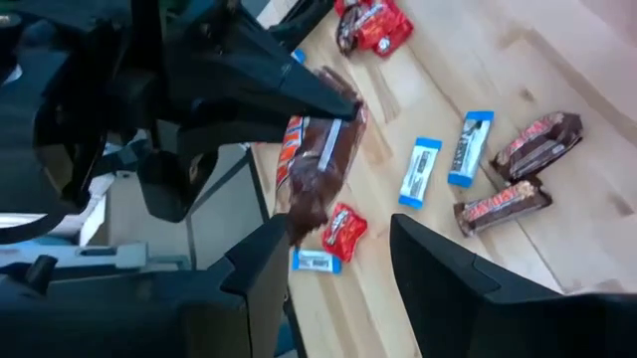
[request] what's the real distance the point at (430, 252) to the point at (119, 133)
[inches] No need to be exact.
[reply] ~6 inches.
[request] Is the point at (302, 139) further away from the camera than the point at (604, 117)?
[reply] No.
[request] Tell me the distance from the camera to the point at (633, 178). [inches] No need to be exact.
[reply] ~12 inches.
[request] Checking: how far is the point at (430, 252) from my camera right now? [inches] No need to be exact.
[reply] ~3 inches.
